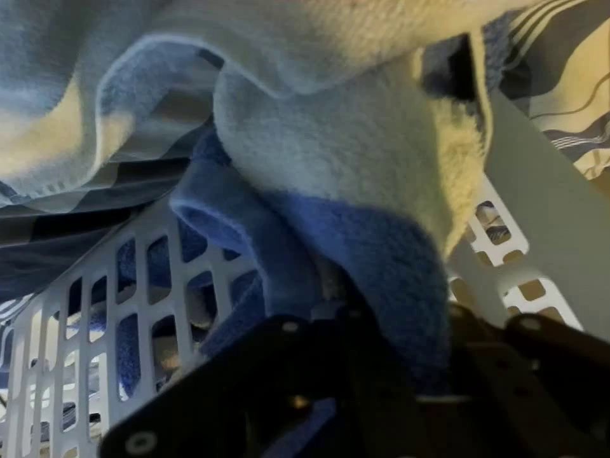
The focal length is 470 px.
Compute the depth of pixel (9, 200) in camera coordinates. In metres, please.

about 0.235 meters

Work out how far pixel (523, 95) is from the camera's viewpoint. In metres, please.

about 0.325 meters

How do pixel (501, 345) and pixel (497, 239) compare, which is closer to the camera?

pixel (501, 345)

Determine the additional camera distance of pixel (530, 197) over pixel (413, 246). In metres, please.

about 0.115 meters

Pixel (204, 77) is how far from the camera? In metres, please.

about 0.220 meters

